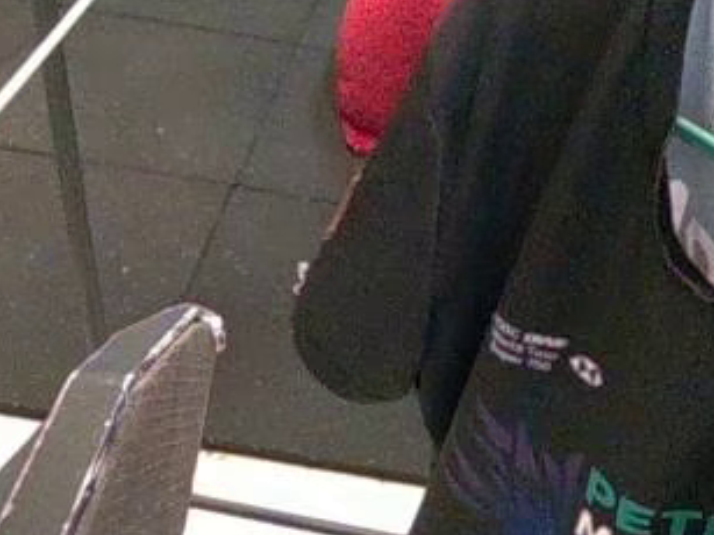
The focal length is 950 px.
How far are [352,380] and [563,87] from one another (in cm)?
23.4

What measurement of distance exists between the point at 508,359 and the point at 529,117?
126 mm

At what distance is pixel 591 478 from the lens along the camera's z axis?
45.6cm

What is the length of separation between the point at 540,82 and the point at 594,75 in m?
0.027

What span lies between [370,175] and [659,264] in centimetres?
16.2

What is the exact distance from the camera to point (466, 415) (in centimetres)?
51.4

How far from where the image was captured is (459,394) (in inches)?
20.81

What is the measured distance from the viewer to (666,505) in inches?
16.84

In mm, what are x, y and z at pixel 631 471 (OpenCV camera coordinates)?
(126, 93, 432)

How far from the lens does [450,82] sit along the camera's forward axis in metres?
0.412

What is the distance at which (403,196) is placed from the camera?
1.511 feet

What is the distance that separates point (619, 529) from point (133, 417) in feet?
1.348

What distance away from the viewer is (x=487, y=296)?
1.569ft

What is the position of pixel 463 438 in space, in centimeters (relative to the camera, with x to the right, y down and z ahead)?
(5.9, 9.3, 52.3)

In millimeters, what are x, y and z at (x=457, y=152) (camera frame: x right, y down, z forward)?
(45, -53, 429)

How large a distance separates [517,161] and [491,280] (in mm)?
74

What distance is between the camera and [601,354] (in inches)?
16.65

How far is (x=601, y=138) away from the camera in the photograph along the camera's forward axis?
372mm
